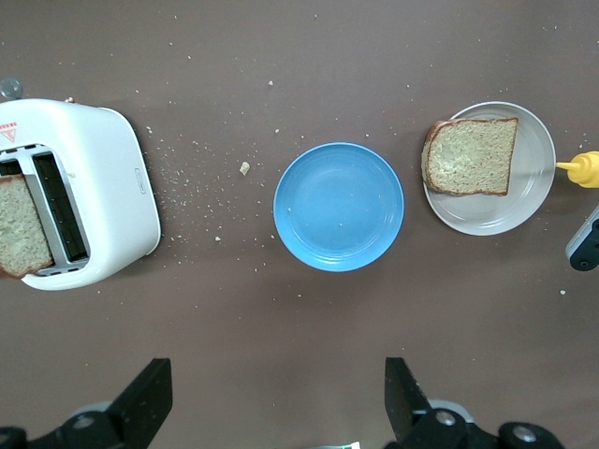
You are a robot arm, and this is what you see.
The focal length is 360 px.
Q1. The blue plate located at 338,210: how wide (cm)? Tell me briefly.
A1. Just about 19.6 centimeters.

Q2. Distance of the blue plate located at 338,210 from the lens (cm)? Tell me briefly.
A2. Around 56.8 centimeters.

Q3. What's nearer the camera in this picture, the toaster located at 76,153 or the slice located at 466,153? Answer in a sentence.
A3. The nearer one is the toaster.

